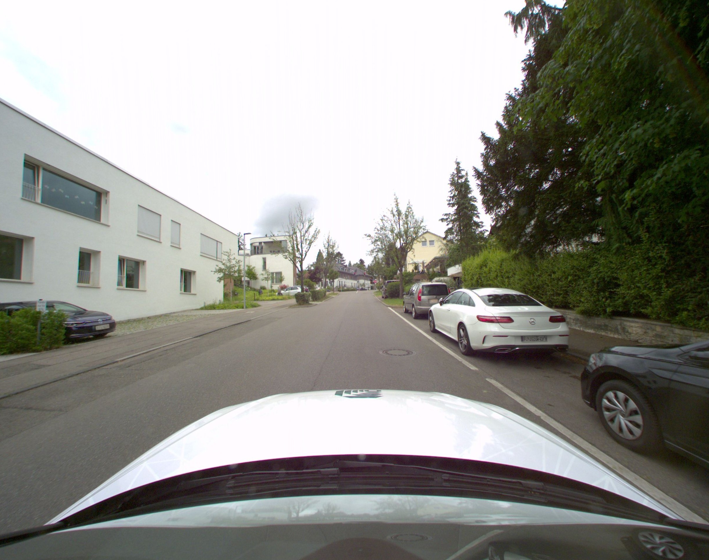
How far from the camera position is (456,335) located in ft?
21.6

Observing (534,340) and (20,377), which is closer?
(534,340)

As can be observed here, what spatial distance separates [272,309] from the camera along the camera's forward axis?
20.8m

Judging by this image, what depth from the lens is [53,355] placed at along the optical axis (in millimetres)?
7364

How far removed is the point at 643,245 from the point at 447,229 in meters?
16.9

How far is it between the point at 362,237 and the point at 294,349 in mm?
17101

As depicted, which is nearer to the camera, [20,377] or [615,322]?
[20,377]

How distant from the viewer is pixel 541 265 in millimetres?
9042

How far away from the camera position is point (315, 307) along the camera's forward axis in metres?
20.6

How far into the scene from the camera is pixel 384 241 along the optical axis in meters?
24.3

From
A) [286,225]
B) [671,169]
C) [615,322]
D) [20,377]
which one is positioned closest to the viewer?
[671,169]

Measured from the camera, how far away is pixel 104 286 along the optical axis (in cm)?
1507

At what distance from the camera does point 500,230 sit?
10.4 m

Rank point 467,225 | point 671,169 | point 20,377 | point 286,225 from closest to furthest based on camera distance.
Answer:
1. point 671,169
2. point 20,377
3. point 467,225
4. point 286,225

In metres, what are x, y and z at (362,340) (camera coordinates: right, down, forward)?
(0.23, 1.65, 7.86)

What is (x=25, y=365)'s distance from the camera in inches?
252

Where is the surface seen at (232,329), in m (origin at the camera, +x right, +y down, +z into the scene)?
(-4.92, 1.98, 11.41)

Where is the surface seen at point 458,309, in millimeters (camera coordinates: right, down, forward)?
(2409, 683, 6564)

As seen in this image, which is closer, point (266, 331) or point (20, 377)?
point (20, 377)

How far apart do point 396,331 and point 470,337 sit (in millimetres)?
3636

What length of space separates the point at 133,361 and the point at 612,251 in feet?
36.9

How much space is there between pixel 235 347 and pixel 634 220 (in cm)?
1010

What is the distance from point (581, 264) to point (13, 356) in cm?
1533
